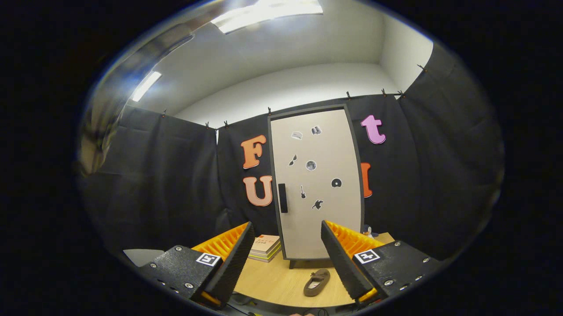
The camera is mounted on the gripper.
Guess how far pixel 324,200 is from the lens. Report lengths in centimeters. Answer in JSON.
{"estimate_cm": 54.3}
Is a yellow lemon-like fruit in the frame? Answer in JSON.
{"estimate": false}
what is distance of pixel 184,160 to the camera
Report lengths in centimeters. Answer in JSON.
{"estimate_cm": 101.3}
